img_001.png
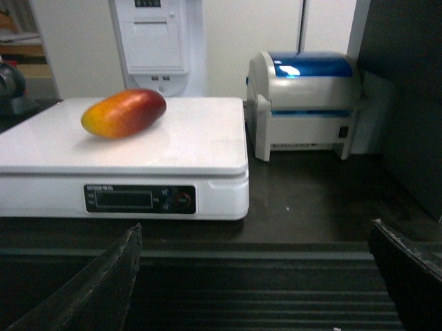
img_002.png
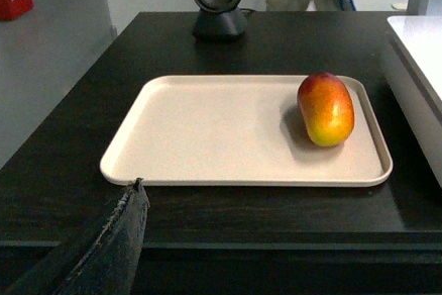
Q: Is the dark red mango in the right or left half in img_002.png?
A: right
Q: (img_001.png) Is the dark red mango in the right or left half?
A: left
